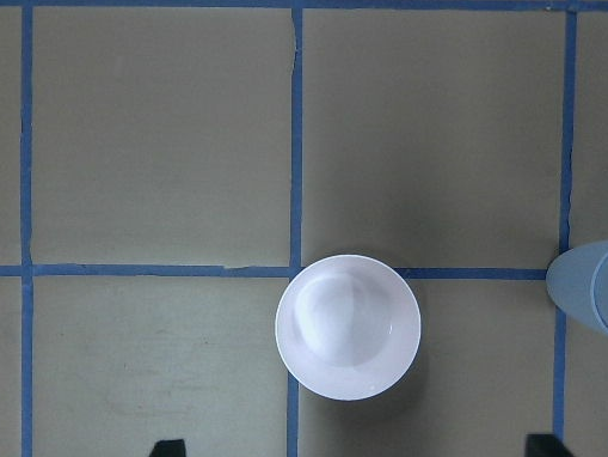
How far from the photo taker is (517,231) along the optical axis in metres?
0.493

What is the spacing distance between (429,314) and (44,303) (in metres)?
0.344

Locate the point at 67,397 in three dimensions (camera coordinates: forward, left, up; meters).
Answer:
(0.495, 0.213, -0.152)

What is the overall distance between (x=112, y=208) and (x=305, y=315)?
19.6 cm

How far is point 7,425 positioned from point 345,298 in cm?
32.6

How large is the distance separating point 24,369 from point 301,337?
0.251 m

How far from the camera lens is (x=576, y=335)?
49.2 centimetres

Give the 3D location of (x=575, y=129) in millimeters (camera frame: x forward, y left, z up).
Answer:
(493, -241, 87)

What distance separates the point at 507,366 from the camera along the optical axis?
49.2 cm

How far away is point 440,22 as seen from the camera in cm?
49.5

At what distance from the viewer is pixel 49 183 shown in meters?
0.497

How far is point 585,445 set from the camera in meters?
0.490

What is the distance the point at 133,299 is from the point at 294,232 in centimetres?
15.6

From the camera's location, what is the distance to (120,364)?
0.494 meters

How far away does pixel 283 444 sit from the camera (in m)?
0.493

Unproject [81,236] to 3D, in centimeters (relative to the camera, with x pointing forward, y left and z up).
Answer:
(49.6, 19.8, -0.7)

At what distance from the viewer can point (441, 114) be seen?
49.5cm

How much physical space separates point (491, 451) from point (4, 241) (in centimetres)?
47.6
